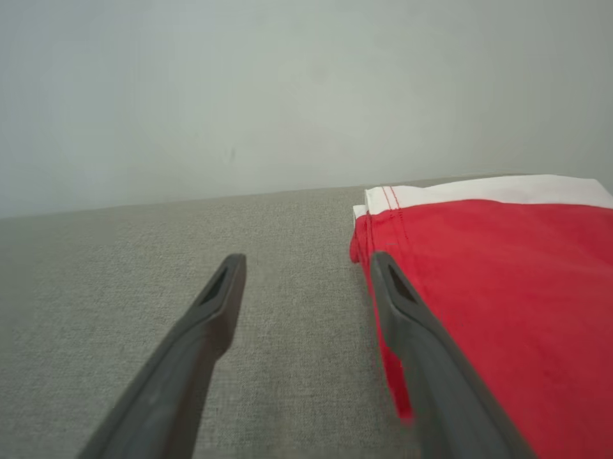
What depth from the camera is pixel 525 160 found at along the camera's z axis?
478 mm

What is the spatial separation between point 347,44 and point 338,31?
1.9 centimetres

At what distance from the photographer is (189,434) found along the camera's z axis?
65 mm

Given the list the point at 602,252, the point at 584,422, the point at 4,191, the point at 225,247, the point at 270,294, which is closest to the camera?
the point at 584,422

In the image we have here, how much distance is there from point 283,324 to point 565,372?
0.449ft

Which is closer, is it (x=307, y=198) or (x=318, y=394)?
(x=318, y=394)

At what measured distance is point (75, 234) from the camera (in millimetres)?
303

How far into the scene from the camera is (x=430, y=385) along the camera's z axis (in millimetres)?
64

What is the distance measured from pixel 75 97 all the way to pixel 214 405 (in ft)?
1.54

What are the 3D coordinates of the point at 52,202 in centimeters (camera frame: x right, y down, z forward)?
(-41.6, -4.4, 51.9)

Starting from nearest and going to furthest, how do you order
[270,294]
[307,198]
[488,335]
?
[488,335]
[270,294]
[307,198]

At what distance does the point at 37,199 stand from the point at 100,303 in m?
0.43

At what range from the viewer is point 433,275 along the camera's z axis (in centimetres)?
13.6

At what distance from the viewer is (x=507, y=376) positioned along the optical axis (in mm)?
99

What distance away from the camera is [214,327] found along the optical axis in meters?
0.08

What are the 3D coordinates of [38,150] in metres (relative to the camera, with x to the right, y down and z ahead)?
(-0.400, -0.119, 0.471)

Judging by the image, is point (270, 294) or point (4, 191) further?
point (4, 191)

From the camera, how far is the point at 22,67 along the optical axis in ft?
1.34

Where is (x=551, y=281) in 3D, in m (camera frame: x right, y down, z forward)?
(0.105, 0.022, 0.129)

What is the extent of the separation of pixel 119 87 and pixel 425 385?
0.51 metres

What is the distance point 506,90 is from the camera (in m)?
0.42

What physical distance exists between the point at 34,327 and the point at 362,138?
417 millimetres

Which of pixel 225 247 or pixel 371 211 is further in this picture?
pixel 225 247
